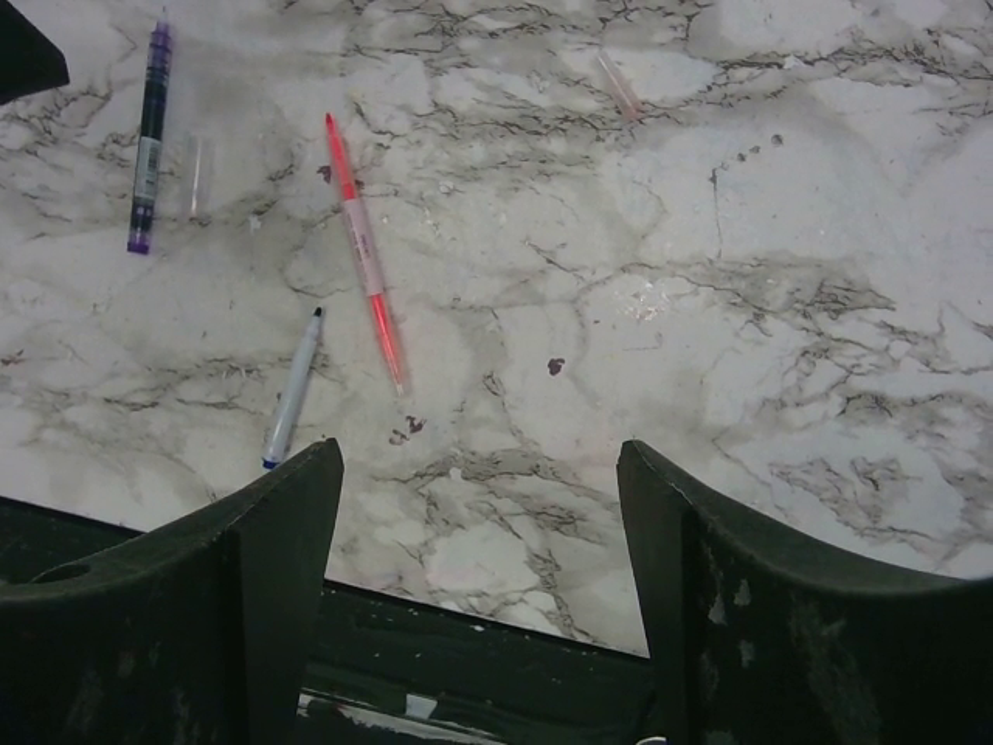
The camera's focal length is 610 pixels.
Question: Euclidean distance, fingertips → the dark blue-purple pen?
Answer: approx. 0.293 m

